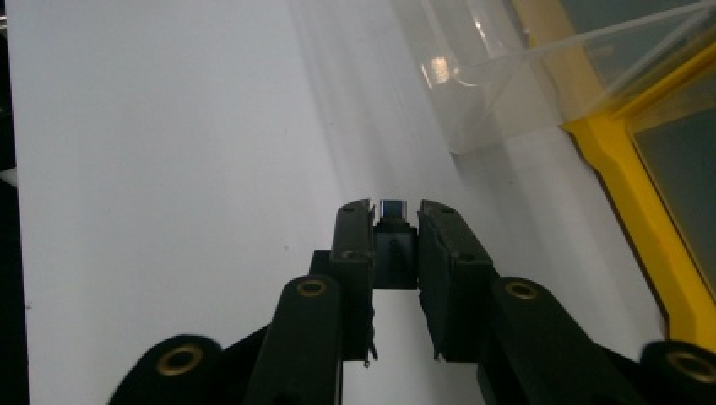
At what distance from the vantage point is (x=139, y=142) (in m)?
0.205

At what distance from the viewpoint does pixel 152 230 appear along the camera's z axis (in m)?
0.193

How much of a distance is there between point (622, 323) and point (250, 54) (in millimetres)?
251

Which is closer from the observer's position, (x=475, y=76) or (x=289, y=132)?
(x=475, y=76)

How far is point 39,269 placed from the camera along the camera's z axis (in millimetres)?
188

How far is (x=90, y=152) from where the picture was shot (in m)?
0.204

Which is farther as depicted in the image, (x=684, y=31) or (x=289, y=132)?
(x=289, y=132)

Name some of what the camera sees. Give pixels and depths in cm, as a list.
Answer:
- drawer (480, 76): 11.0 cm

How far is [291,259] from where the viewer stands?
0.625 ft

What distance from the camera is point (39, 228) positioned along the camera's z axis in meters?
0.193

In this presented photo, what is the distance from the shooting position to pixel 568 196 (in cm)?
20.1

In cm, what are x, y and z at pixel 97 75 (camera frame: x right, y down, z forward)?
(-15.4, -7.5, 21.6)

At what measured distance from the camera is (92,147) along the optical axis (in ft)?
0.670

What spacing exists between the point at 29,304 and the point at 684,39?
0.992ft

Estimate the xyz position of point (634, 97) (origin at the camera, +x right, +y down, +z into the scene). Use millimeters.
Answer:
(128, -49, 169)

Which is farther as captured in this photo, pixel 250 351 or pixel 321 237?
pixel 321 237

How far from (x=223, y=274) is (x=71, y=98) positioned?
14.0cm

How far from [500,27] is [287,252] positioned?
0.612 ft
